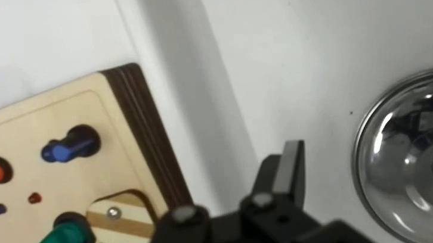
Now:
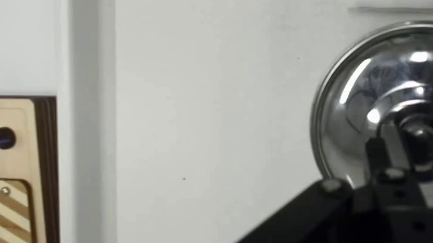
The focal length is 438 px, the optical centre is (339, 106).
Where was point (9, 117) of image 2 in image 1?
[78, 109]
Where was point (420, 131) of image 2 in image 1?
moved
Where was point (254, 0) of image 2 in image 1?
out of view
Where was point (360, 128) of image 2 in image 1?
moved
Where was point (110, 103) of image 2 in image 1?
[207, 43]
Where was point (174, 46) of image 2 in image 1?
out of view
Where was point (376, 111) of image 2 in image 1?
moved
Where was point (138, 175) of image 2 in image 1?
[281, 132]
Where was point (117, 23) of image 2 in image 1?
out of view
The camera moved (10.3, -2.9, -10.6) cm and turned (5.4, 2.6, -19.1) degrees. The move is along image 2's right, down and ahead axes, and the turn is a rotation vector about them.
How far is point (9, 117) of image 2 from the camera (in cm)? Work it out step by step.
Match in image 1: (78, 109)
Lens distortion: small
Without the rotation = (78, 109) rotated by (-5.4, -2.6, 19.1) degrees = (59, 59)
Disparity in y = 59 - 117 = -58 px
Pixels from centre = 59 - 106 = -47 px
Depth = (focal length × move down - pixels from centre × move ahead) / disparity = (438 × (-2.9) - (-47) × (-10.6)) / (-58) = (-1270.2 - 498.2) / (-58) = -1768.4 / (-58) = 30.5 cm
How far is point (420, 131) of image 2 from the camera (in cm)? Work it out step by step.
Match in image 1: it moved, so can't triangulate
Depth ≈ 17.7 cm
